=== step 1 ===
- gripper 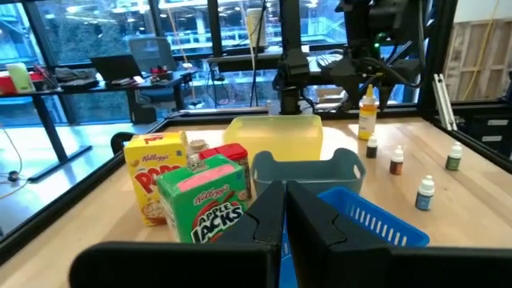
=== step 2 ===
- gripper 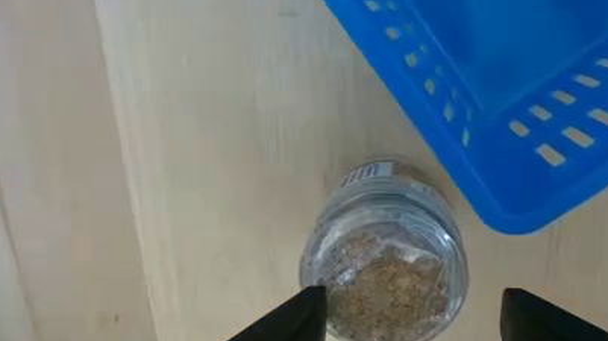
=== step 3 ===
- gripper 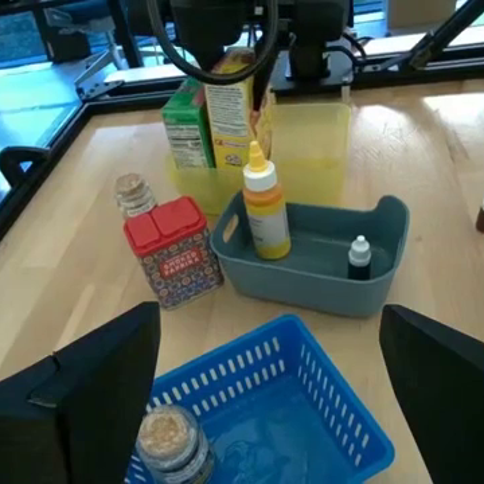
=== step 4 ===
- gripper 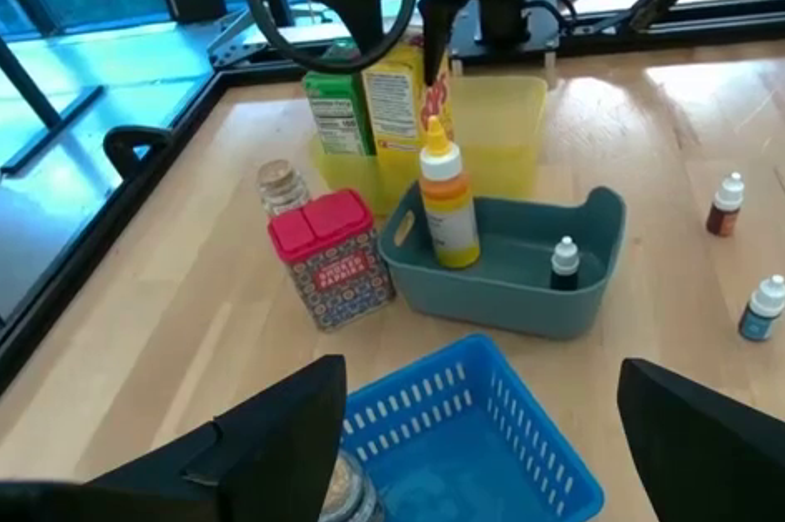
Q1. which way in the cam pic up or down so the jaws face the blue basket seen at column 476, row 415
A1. down

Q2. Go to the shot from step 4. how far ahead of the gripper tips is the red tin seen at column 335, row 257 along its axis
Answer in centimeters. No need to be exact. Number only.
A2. 24

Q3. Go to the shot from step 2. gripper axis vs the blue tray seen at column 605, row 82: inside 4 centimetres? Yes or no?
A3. No

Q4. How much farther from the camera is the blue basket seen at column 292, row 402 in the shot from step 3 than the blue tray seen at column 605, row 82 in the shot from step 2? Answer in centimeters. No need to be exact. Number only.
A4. 19

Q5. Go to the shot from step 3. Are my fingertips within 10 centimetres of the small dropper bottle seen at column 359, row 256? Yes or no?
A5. No

